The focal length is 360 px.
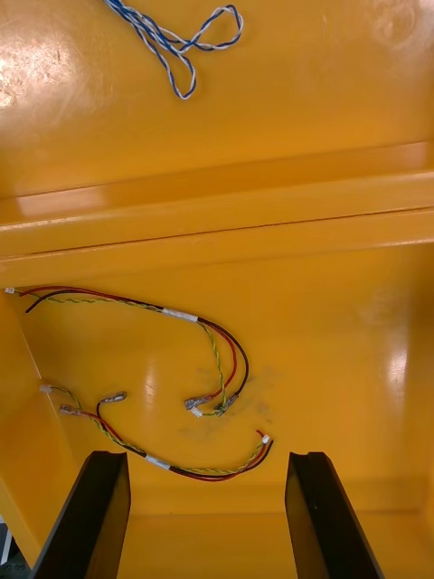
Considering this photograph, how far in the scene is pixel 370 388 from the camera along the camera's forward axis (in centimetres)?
25.8

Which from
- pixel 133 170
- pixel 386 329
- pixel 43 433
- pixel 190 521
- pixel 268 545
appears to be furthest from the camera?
pixel 190 521

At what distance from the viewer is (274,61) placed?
0.178m

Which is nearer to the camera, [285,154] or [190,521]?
[285,154]

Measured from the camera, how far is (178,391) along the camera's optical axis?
10.60 inches

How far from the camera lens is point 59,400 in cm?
28.1

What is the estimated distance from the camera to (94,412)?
11.20 inches

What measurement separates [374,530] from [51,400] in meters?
0.291

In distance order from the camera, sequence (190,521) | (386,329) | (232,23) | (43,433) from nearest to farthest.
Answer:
1. (232,23)
2. (386,329)
3. (43,433)
4. (190,521)

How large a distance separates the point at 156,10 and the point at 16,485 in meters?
0.298

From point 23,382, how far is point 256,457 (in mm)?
191

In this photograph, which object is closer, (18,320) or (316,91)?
(316,91)

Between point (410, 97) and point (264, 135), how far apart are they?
76 millimetres

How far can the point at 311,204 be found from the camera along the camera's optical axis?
145mm

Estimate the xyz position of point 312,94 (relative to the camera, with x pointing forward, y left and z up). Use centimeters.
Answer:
(18.3, -5.3, 10.1)

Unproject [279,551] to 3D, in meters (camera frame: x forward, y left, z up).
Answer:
(0.294, -0.059, -0.218)

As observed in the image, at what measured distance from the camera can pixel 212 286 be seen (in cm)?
23.2

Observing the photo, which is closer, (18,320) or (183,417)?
(18,320)

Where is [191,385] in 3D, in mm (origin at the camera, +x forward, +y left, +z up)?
(267, 13, -72)

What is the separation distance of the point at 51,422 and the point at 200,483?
13.8 cm

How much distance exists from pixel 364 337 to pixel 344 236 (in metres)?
0.118

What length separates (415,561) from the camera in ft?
0.910

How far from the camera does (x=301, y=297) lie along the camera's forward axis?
231 millimetres
